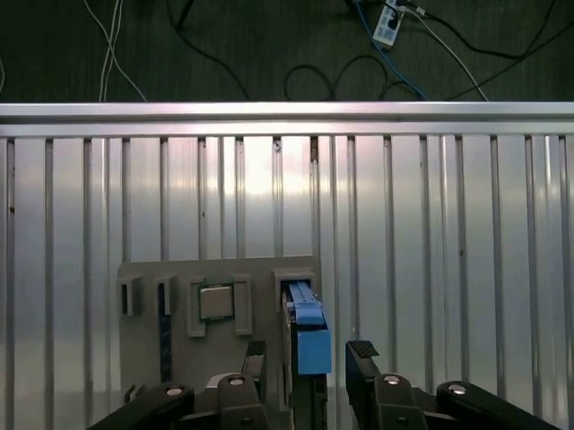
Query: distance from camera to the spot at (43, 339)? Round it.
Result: 37 cm
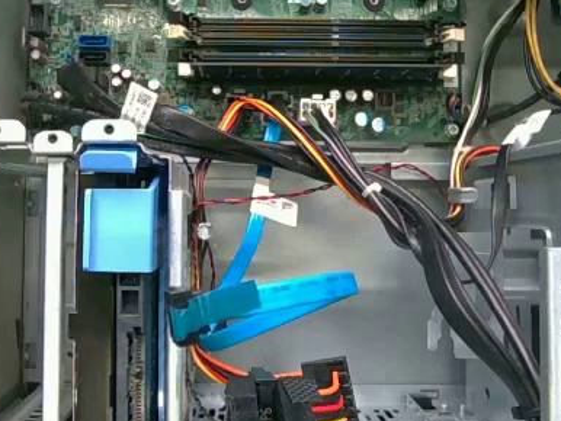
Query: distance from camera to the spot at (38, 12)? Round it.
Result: 31 cm
